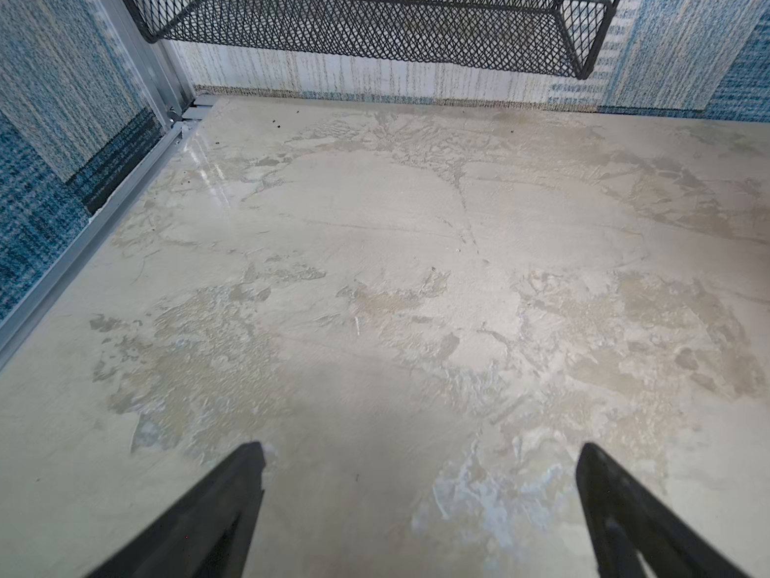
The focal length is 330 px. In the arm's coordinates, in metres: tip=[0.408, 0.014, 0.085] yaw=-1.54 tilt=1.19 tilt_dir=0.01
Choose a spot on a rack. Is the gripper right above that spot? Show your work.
Rack: at (503, 28)
Going straight down, the gripper lands at: (409, 508)
Error right in the image ≈ 0.084 m
Error up in the image ≈ 0.335 m
Image right, in the arm's axes = (cos(yaw), sin(yaw)) = (cos(-1.54), sin(-1.54)) = (0.031, -1.000)
Image up, in the arm's axes = (-sin(yaw), cos(yaw)) = (1.000, 0.031)
Move = error right · image right + error up · image up = 0.084 · (0.031, -1.000) + 0.335 · (1.000, 0.031) = (0.338, -0.074) m
Goal = tip + move = (0.408, 0.014) + (0.338, -0.074) = (0.746, -0.060) m
Length of the move = √(0.338² + (-0.074)²) = 0.346 m
Lined up (within 0.02 m)? 0.346 ≥ 0.02, so no
